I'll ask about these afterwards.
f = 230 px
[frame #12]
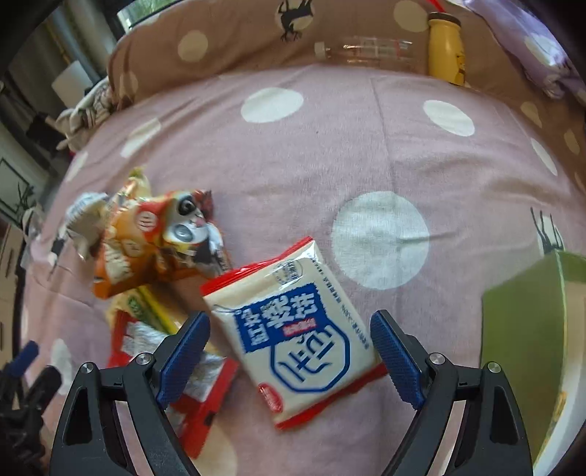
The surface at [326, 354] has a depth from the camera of 4 inches.
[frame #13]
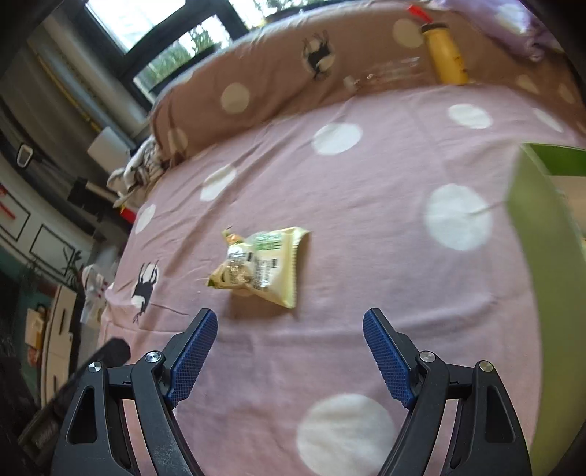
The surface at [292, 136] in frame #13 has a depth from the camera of 12 inches.
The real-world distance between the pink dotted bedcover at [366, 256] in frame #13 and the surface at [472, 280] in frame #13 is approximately 4 inches.
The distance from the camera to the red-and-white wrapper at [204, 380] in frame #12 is 4 inches.
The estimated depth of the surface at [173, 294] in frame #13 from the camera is 10 inches.
